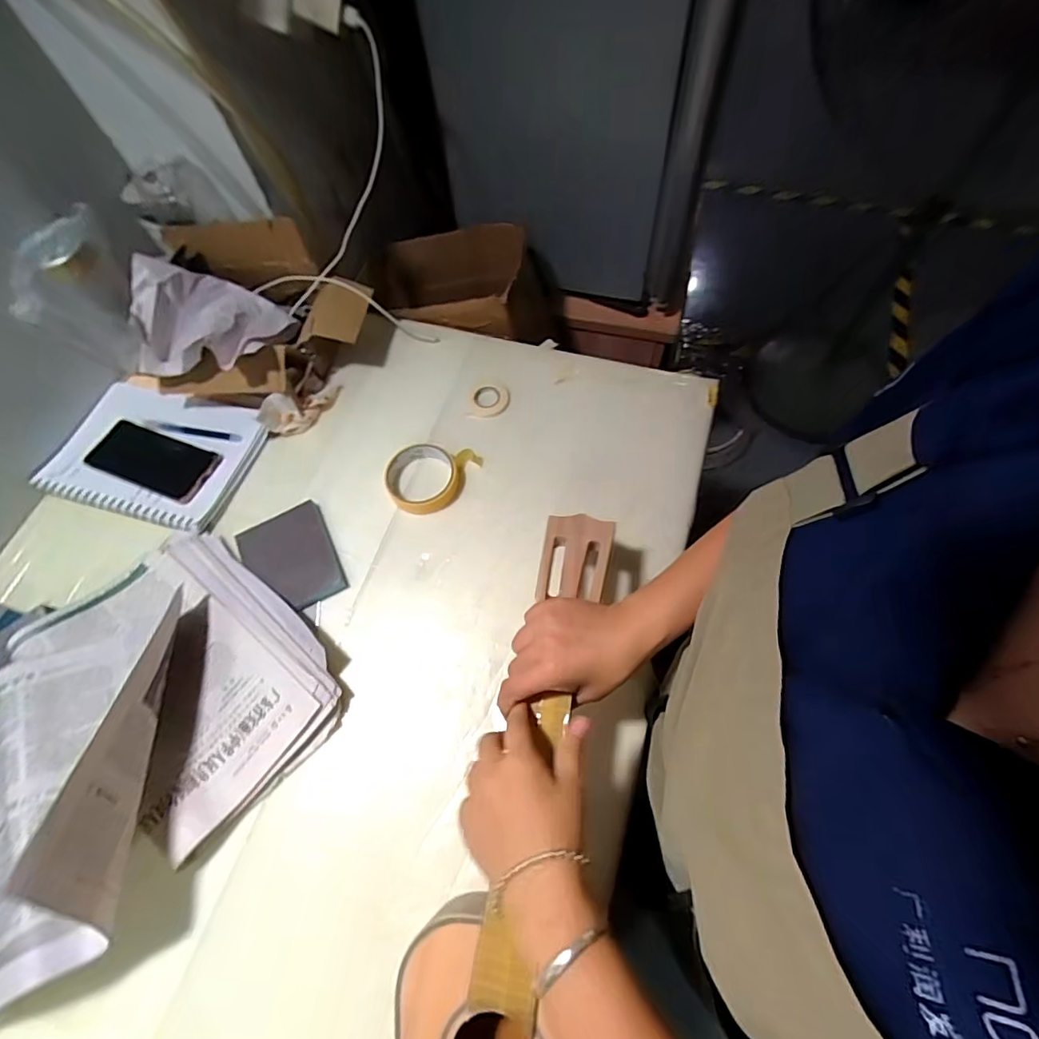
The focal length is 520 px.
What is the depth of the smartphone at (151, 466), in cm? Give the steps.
Edge pixels: (99, 441), (206, 481)
True span parallel to the image plane ≈ 14.2 cm
Apparent span = √((206 - 99)² + (481 - 441)²) = 114 px
Depth = focal length × true span / apparent span = 520 × 14.2 / 114 = 64.8 cm
